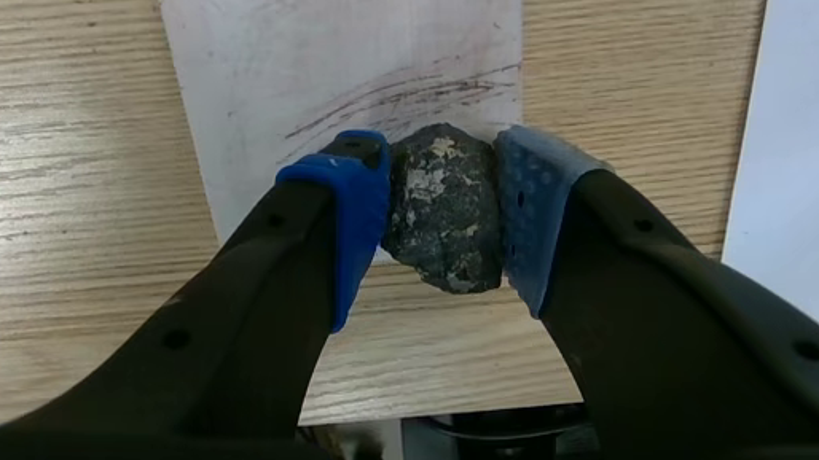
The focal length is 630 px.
How wide is the rough dark grey mineral, for grasping purposes? I need it in m. No need to be exact.
0.02 meters
Tell me the distance between the camera and the white paper sheet seen at <808, 222>.
A) 0.14 meters
B) 0.22 meters
C) 0.34 meters
D) 0.09 meters
A
